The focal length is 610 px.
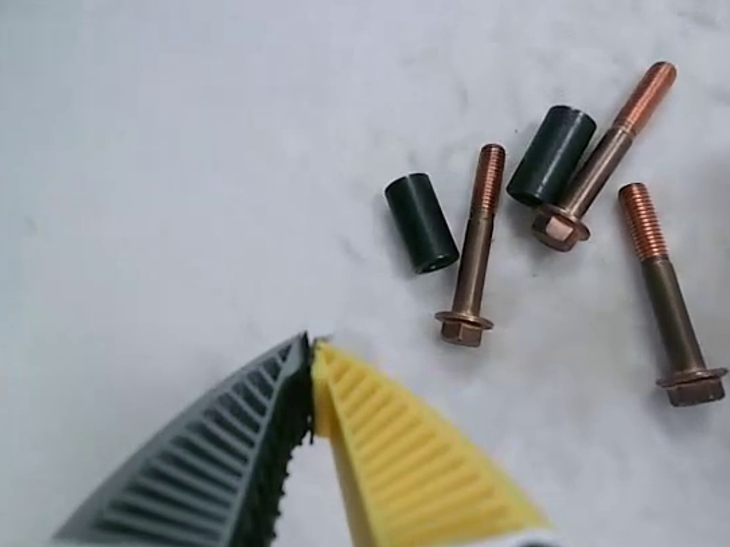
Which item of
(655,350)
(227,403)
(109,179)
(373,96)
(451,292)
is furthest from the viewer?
(109,179)

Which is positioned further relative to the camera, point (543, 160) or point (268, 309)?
point (268, 309)

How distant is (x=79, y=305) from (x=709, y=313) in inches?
9.92

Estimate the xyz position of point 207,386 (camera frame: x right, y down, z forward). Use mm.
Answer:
(-64, 46, 248)

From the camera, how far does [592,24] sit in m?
0.226

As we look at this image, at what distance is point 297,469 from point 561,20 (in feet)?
0.647

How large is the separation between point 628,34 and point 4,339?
0.297 m

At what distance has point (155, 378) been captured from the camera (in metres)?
0.256

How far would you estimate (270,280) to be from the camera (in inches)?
9.75

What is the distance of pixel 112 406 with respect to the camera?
26.1 centimetres

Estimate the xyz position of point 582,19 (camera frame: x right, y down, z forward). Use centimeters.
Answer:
(8.2, -9.5, 22.7)

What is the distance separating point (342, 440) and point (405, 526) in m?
0.023

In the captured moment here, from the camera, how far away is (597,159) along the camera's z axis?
0.206 m

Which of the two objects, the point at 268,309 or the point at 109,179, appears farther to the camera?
the point at 109,179

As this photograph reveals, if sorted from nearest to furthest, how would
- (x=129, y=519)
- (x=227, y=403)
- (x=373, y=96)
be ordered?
(x=129, y=519) < (x=227, y=403) < (x=373, y=96)

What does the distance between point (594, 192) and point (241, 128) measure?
149mm

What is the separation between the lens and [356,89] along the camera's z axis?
0.251 meters

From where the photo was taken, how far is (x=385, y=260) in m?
0.234

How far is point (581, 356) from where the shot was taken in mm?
208

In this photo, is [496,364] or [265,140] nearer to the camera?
[496,364]

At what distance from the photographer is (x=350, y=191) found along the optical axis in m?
0.244

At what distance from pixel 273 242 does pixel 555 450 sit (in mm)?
132

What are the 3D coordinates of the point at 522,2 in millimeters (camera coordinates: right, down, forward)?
(61, -106, 235)
